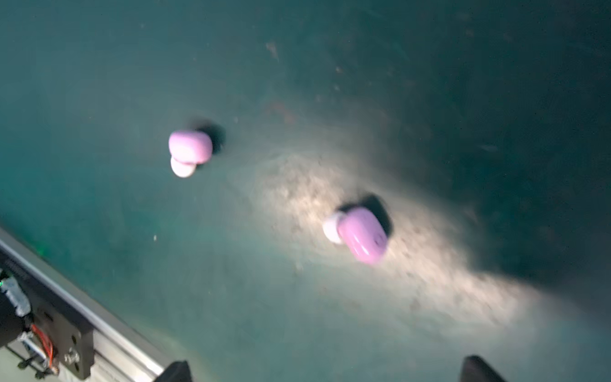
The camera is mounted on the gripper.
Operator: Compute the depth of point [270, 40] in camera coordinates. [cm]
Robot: 13.0cm
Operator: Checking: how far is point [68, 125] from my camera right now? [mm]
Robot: 209mm
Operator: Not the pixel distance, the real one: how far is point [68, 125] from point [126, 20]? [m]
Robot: 0.090m
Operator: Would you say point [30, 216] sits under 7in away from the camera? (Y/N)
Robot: N
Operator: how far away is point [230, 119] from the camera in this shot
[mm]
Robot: 149mm
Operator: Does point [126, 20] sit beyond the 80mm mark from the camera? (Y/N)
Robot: Y
